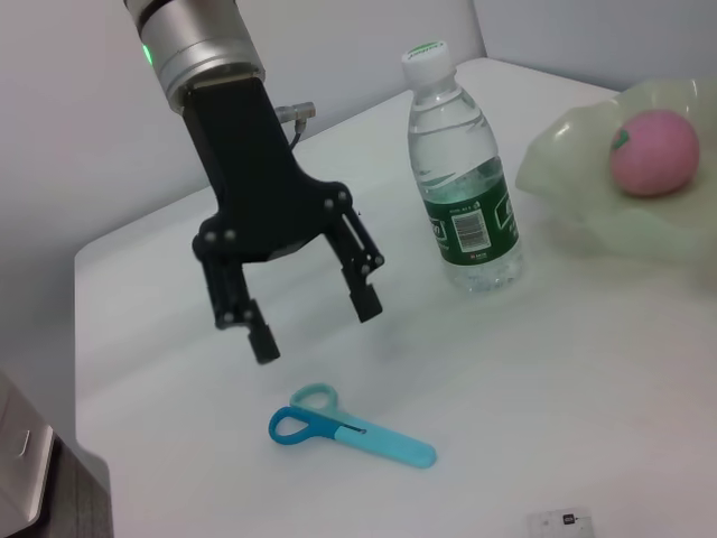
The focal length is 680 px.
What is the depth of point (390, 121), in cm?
86.3
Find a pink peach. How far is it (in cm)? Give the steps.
Location: (652, 151)
Edges: (655, 110), (655, 196)
Apparent size = 196 − 110 = 86 px
True size ≈ 6.5 cm
Distance from the camera = focal length × true size ÷ apparent size = 680 × 6.5 ÷ 86 = 51.4 cm
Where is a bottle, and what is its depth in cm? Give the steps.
Location: (459, 178)
Edges: (425, 45), (489, 289)
Apparent size = √((489 − 425)² + (289 − 45)²) = 252 px
True size ≈ 17.8 cm
Distance from the camera = focal length × true size ÷ apparent size = 680 × 17.8 ÷ 252 = 48.0 cm
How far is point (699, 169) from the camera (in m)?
0.531
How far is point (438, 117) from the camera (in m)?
0.439
